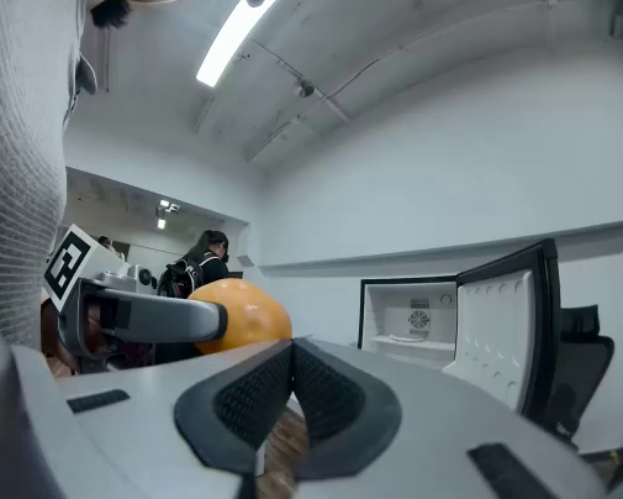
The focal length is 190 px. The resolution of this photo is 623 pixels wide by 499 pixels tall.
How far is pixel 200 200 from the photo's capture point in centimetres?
225.0

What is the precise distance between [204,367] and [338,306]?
1.798 meters

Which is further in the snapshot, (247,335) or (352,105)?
(352,105)

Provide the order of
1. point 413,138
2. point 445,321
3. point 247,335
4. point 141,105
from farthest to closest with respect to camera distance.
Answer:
point 141,105
point 413,138
point 445,321
point 247,335

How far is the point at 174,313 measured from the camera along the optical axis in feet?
0.303

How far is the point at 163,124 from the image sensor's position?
1.863 metres

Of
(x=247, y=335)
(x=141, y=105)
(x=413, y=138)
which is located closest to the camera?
(x=247, y=335)

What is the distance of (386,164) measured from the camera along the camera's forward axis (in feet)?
5.139

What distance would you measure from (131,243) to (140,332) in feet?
17.996

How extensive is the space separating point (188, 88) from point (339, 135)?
2136 millimetres

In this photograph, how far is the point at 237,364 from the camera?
71mm

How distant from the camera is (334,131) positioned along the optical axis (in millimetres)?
2160

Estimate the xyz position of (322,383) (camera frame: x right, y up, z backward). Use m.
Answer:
(0.007, -0.064, -0.079)

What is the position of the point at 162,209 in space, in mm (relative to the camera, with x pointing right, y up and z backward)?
(-4020, 1108, -4073)

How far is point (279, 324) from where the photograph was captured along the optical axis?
0.122 metres

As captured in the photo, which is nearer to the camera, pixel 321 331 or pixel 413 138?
pixel 413 138

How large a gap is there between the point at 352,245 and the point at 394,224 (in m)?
0.413

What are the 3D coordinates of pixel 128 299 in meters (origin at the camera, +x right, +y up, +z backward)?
(-0.116, -0.033, -0.085)

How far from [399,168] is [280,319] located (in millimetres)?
1722

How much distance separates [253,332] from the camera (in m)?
0.109

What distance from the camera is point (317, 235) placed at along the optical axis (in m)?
2.015

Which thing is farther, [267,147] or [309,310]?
[267,147]

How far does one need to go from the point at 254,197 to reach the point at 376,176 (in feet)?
6.688
